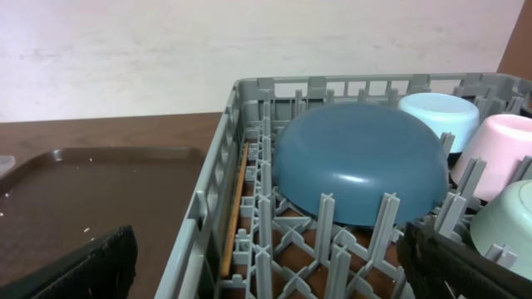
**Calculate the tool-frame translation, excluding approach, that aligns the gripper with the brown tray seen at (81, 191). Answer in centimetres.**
left: 26 cm / down: 14 cm

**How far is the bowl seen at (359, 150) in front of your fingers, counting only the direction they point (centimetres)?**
approx. 17 cm

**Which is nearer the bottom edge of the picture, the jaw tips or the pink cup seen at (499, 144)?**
the jaw tips

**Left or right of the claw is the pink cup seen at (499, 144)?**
right

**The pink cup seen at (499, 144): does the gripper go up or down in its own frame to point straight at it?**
down

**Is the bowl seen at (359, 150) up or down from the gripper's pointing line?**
down

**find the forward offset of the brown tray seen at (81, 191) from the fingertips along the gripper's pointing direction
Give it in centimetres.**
approx. 25 cm

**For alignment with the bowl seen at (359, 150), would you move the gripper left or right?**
right

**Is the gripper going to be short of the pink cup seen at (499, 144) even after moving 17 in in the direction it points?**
no

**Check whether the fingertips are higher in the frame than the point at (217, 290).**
yes

